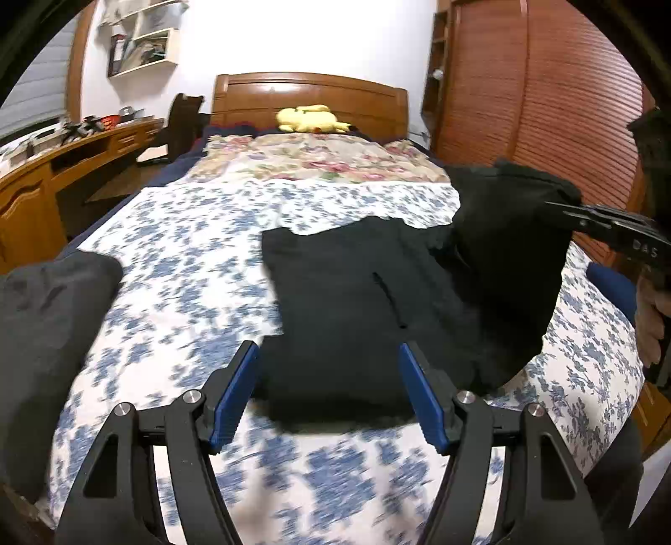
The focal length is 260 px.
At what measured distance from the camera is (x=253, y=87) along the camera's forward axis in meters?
1.336

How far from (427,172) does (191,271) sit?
1017 mm

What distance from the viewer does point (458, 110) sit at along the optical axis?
1183mm

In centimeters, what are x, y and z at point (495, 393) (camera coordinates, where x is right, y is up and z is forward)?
(17.6, -11.7, 21.6)

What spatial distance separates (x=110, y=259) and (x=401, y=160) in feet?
4.398

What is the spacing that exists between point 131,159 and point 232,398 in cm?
174.3

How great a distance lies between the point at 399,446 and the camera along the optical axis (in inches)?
6.77

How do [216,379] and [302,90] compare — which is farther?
[302,90]

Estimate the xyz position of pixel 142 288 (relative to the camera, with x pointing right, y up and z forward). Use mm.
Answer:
(-266, -7, 300)

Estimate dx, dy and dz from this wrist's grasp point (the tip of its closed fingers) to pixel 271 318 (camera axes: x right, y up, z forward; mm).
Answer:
(-64, -4, 152)

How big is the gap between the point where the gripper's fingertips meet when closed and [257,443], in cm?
10.3

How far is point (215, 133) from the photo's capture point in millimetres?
1263

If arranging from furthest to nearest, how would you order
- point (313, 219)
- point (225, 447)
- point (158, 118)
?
point (158, 118) → point (313, 219) → point (225, 447)

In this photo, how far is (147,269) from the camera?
34.0 centimetres

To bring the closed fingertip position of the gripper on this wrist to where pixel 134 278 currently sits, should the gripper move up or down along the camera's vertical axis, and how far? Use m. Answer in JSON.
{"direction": "up", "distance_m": 0.042}

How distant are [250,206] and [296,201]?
112 mm

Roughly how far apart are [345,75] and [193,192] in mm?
1577

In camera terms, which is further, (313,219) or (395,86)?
(395,86)

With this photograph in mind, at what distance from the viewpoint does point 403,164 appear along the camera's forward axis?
1105 millimetres

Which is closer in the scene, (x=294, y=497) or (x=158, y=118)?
(x=294, y=497)

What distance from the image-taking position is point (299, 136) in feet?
4.414

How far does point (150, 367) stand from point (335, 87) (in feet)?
6.262

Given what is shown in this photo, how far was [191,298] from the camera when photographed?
0.300 m

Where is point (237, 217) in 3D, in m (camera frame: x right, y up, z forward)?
(-0.186, 0.133, 0.489)

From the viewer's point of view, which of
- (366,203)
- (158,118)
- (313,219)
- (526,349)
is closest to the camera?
(526,349)

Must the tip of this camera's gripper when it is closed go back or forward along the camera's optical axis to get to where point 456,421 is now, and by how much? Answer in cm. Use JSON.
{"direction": "back", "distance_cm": 6.4}

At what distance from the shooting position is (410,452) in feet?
0.547
